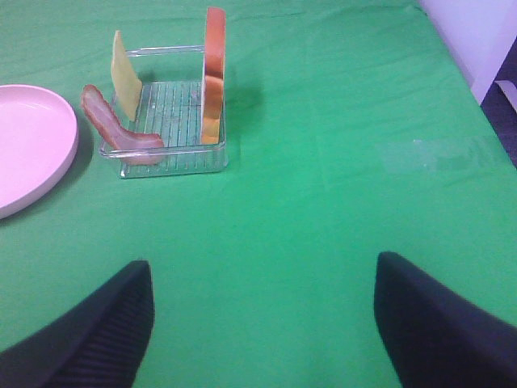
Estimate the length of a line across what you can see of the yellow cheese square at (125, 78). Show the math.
Physical span: about 9.8 cm
Edge pixels: (114, 35), (135, 115)
Span in the image = sqrt((135 - 114)^2 + (115 - 35)^2) = 83 px
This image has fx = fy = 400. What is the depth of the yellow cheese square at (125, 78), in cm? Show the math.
Depth = focal length * physical span / span in the image = 400 * 9.8 / 83 = 47.2 cm
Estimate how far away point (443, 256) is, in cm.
38.9
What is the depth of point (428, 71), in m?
0.567
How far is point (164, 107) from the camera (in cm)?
52.9
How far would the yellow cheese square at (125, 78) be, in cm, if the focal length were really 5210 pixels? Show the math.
Depth = focal length * physical span / span in the image = 5210 * 9.8 / 83 = 615.2 cm
